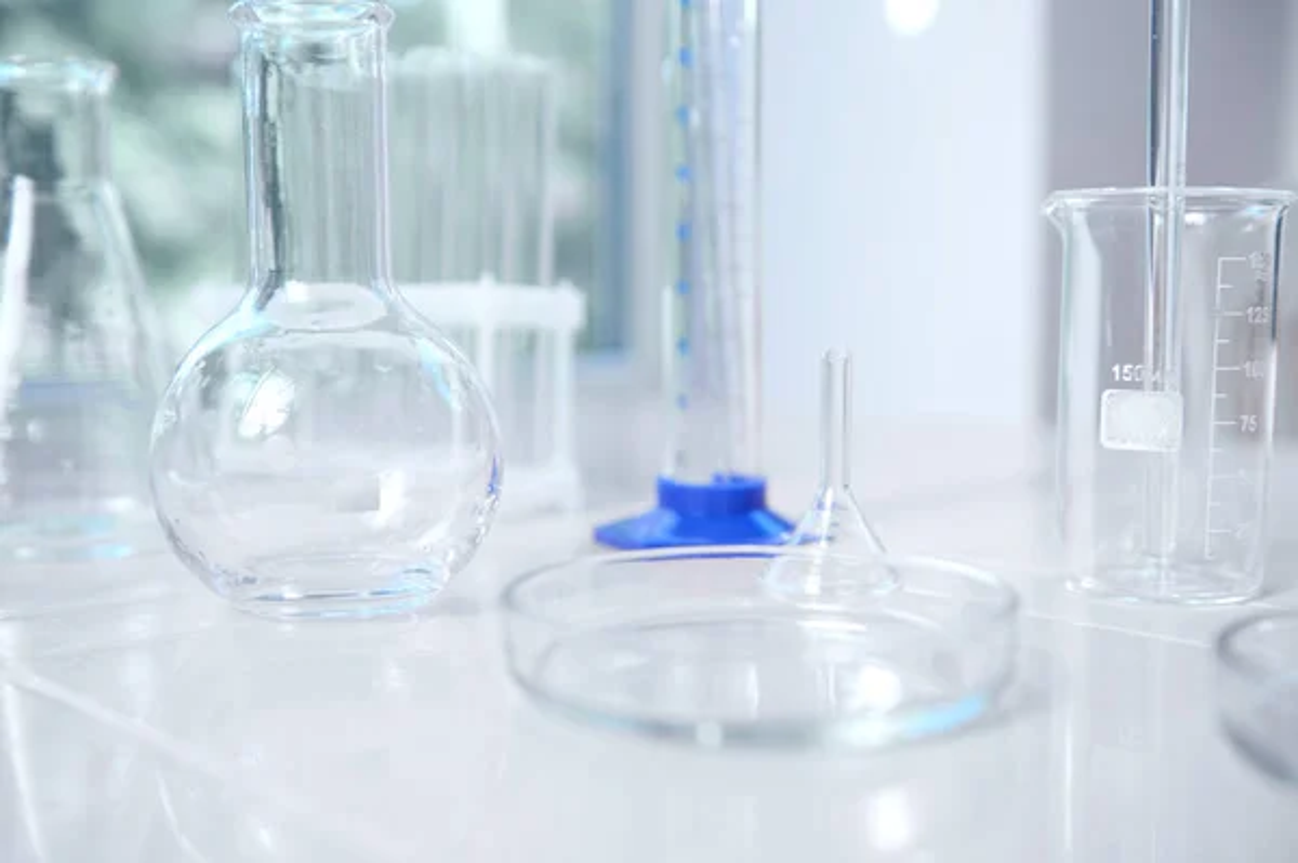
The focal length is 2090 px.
**From where the camera stands, is the petri dish at <762, 647> or the funnel stem closer?**
the petri dish

**Teleop here, how wide is the funnel stem so I can set the jaws?**
approx. 0.007 m

**Going by actual dimensions, which is the bigger object here, the funnel stem or the petri dish at <762, 647>?**
the petri dish

